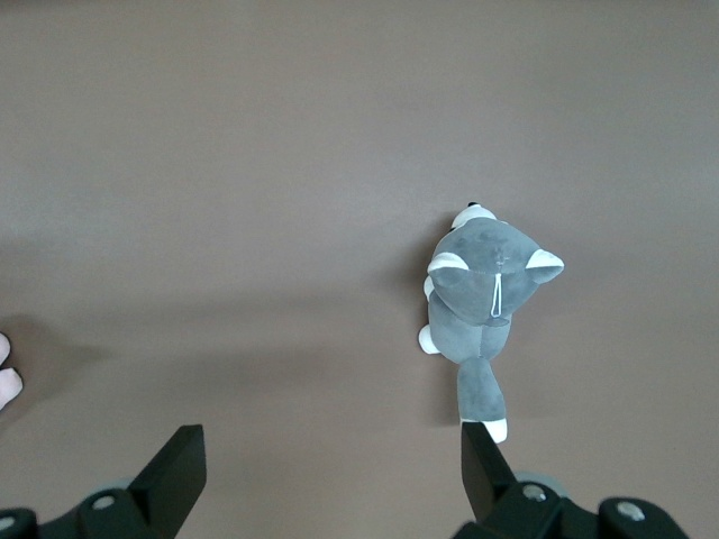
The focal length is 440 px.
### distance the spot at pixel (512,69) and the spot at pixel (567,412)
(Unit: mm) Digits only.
480

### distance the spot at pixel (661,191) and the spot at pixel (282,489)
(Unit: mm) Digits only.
669

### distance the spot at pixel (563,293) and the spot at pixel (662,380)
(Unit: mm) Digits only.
193

